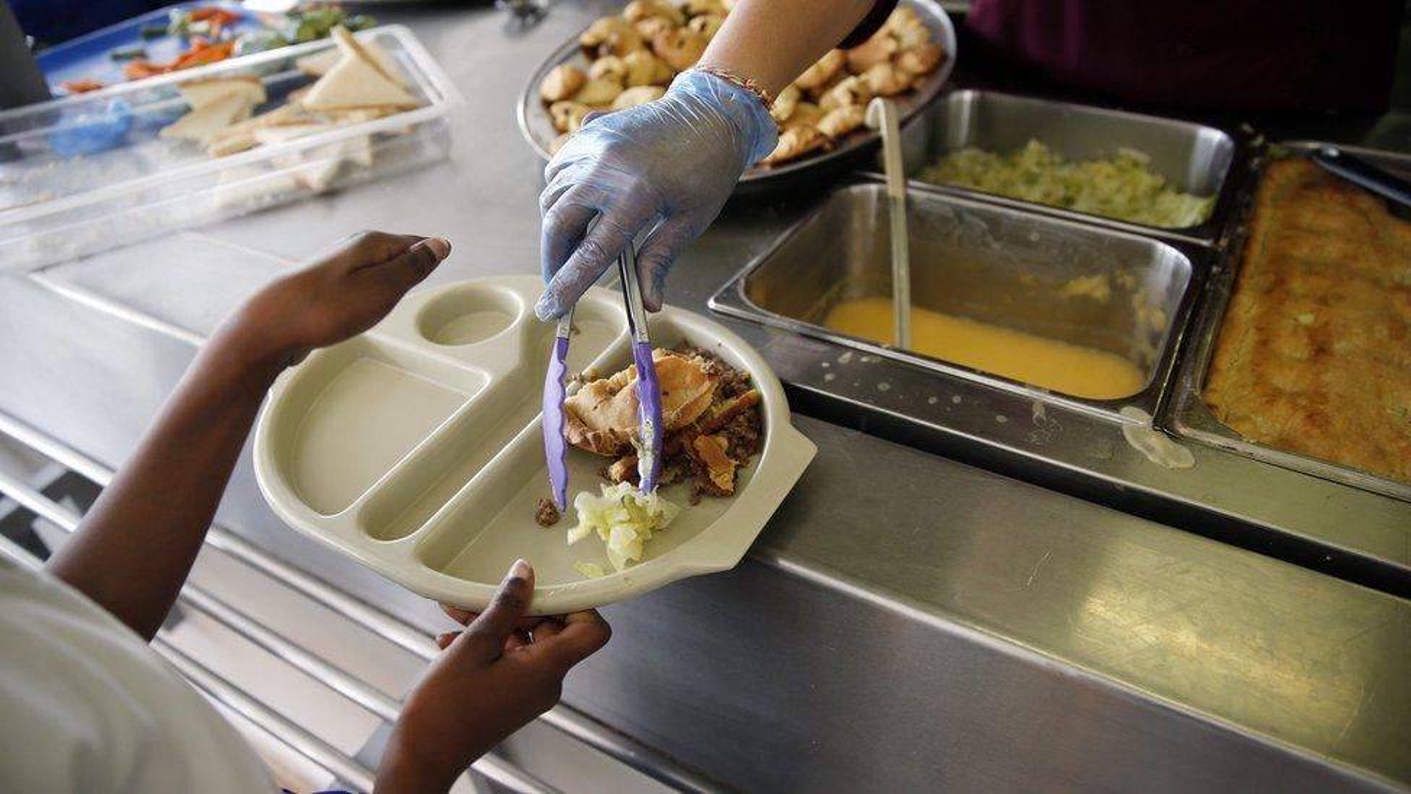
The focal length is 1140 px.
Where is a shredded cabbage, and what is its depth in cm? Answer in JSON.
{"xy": [1074, 184], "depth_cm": 103.3}
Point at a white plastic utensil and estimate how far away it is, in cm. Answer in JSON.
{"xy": [895, 216], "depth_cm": 90.5}
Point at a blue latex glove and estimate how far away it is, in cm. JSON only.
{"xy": [646, 184], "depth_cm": 66.8}
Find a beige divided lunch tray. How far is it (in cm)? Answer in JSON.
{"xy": [476, 450], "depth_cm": 73.1}
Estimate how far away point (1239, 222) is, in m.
0.875
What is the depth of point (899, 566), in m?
0.644
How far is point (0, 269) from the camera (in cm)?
94.4
